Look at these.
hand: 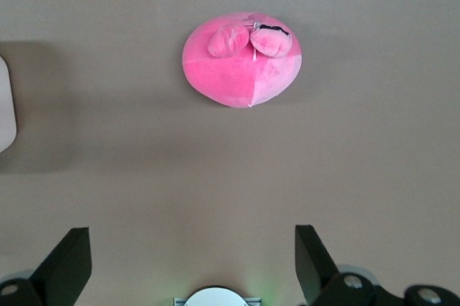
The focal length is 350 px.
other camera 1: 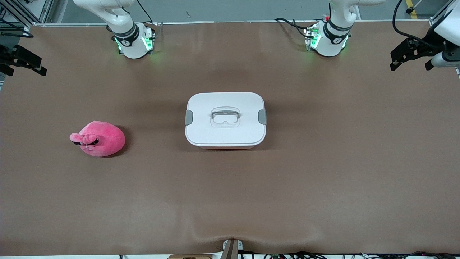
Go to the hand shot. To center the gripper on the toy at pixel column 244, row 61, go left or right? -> Right
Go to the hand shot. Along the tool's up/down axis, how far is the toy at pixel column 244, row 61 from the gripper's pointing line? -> 8.4 centimeters up
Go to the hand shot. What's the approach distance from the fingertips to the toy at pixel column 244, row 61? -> 32.5 centimeters
